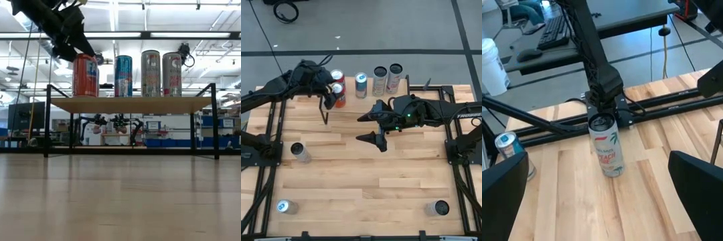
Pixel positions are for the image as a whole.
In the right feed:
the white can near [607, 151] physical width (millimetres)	52
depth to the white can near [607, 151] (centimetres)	44.5
